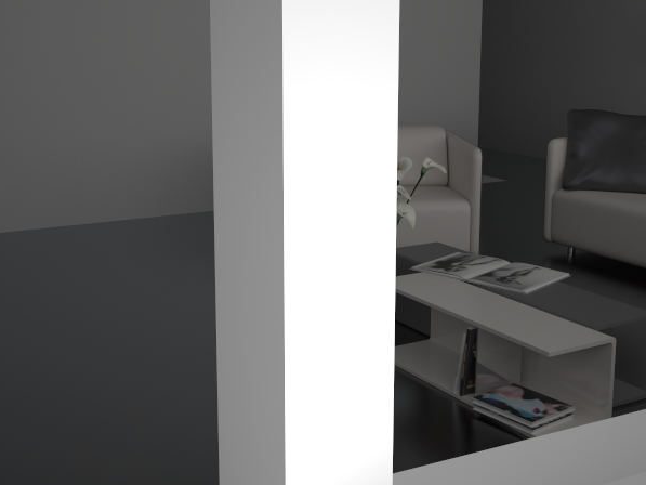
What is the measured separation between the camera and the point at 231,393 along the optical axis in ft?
2.21

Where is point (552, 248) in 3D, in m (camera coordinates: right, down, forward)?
(1.35, 0.03, 5.71)

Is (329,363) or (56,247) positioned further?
(56,247)

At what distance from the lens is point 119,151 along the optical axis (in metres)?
6.34

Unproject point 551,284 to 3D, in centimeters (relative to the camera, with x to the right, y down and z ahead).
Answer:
(90, 16, 381)

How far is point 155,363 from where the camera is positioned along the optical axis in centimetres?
382

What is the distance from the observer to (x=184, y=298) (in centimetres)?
468

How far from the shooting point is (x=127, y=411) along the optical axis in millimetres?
3356

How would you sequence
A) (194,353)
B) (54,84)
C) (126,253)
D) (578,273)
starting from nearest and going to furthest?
(194,353)
(578,273)
(126,253)
(54,84)

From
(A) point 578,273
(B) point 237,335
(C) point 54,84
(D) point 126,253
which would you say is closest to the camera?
(B) point 237,335

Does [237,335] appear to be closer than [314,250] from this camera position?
No

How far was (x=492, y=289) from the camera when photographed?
3.75 m

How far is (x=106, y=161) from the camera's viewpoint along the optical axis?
6309 mm

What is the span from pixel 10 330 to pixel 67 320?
10.3 inches

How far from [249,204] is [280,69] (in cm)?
10

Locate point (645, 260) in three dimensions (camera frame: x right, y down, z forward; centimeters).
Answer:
(166, 9, 501)

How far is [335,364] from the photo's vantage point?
0.61m

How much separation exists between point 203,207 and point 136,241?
0.97 meters

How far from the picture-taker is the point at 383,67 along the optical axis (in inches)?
22.9

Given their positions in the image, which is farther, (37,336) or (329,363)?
(37,336)

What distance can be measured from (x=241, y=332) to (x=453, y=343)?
336 cm

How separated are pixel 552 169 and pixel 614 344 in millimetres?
2445

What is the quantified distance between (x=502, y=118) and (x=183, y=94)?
421 cm
